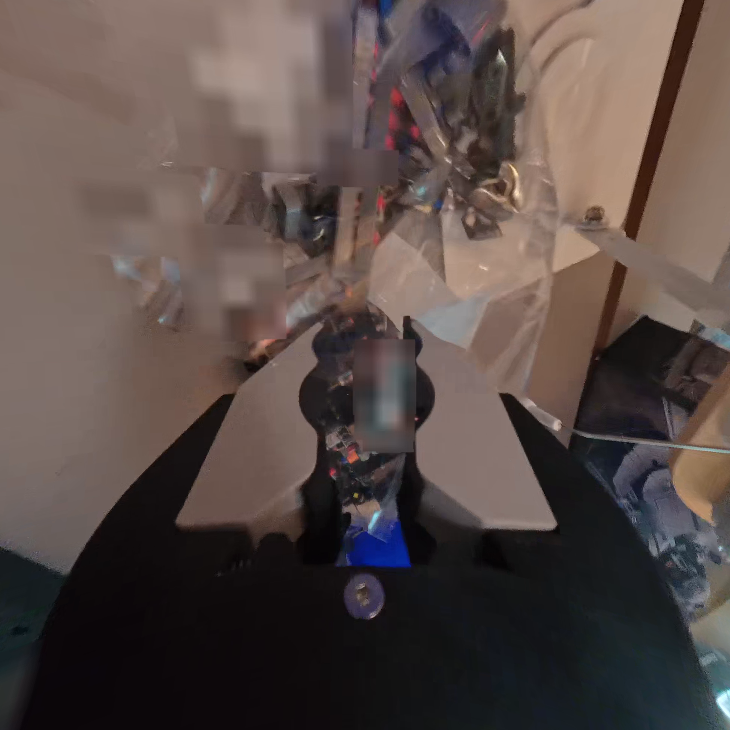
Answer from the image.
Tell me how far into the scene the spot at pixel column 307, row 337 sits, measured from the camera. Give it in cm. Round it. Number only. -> 12
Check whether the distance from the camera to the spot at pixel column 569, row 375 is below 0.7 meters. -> Yep
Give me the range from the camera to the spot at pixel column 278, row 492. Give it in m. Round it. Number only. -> 0.07
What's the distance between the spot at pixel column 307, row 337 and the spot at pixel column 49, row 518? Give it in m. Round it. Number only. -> 0.23
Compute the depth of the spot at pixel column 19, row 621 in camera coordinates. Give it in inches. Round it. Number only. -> 9
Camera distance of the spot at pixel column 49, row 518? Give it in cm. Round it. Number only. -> 22
